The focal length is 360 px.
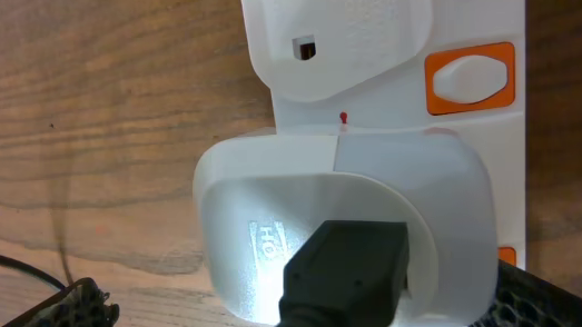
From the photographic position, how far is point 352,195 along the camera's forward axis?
0.234ft

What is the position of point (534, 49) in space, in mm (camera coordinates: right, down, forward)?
(69, -32, 106)

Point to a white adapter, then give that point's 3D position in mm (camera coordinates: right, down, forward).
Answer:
(385,195), at (18, 6, 69)

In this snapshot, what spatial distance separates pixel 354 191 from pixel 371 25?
0.145 ft

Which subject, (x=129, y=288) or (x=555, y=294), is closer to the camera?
(x=555, y=294)

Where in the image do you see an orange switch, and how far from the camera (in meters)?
(471,78), 0.090 meters

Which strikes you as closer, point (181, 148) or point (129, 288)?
point (181, 148)

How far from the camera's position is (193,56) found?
13.9 cm

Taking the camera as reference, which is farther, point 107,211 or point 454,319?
point 107,211

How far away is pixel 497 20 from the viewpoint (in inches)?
3.39

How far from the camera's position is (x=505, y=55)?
3.47 inches

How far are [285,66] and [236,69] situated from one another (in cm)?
4.2

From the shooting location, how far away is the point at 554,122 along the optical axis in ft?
0.356

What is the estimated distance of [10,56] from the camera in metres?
0.169

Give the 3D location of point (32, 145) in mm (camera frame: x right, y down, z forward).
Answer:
(-135, -10, 180)

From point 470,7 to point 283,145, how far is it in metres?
0.054

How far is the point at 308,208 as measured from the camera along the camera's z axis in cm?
7.5

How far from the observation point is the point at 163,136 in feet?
0.501

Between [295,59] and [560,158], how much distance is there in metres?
0.084
